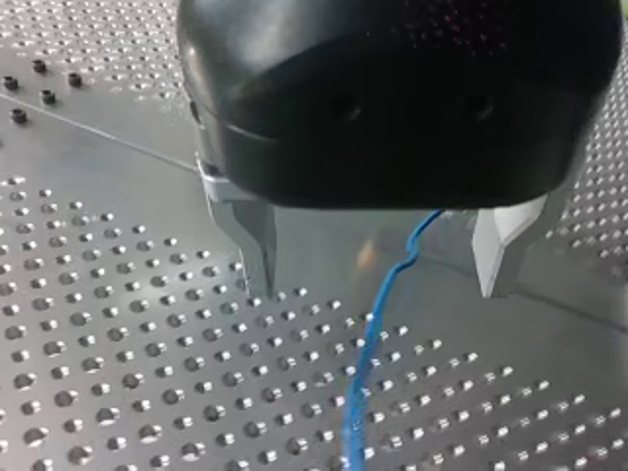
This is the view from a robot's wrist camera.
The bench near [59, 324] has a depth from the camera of two hundred ninety millimetres.
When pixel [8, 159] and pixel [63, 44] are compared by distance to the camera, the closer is pixel [8, 159].
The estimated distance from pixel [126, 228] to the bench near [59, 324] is seventy-five millimetres.
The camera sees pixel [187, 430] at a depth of two hundred sixty-one millimetres.
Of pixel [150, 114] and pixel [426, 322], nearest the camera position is pixel [426, 322].
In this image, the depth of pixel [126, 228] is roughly three hundred forty-six millimetres.
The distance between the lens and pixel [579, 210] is four hundred fifty-one millimetres.
